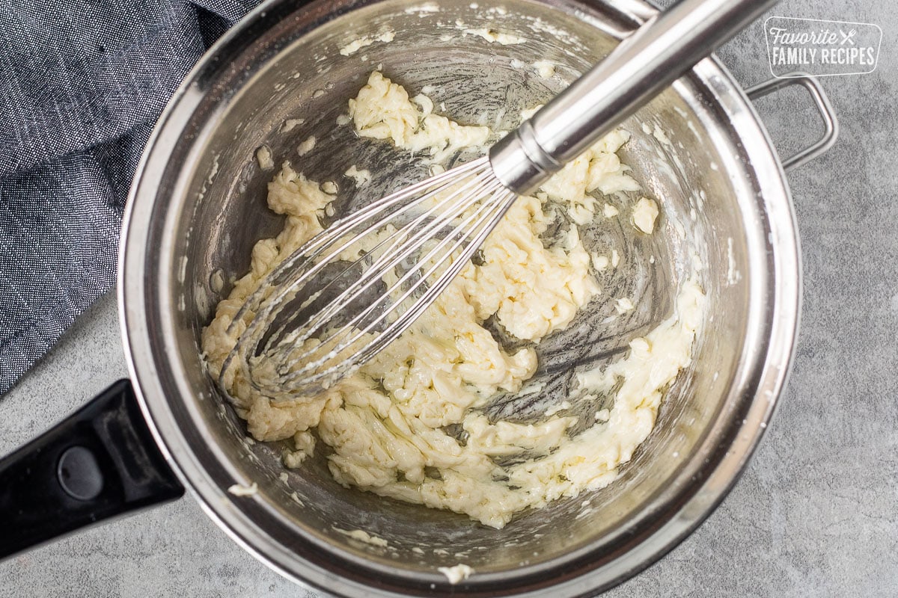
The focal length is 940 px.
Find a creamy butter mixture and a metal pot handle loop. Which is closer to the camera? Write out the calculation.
Creamy butter mixture: at (465, 351), depth ≈ 36.2 cm
Metal pot handle loop: at (819, 105), depth ≈ 30.7 cm
Comparison: 30.7 < 36.2
Closer to the camera: metal pot handle loop
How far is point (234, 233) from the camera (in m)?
0.35
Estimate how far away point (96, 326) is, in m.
0.37
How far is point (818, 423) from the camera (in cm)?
37.3
